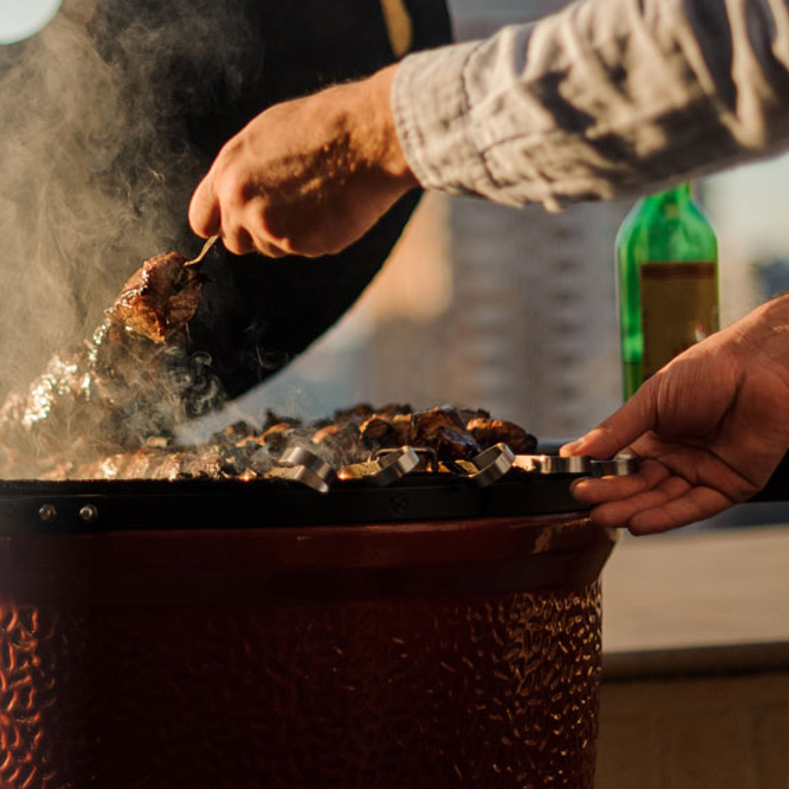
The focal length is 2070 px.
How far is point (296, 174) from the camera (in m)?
1.157
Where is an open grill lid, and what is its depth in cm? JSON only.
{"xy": [104, 93], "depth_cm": 144.8}
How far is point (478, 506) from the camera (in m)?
1.120
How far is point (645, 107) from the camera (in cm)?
102.9
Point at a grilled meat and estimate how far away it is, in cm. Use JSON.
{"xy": [113, 381], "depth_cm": 135.3}
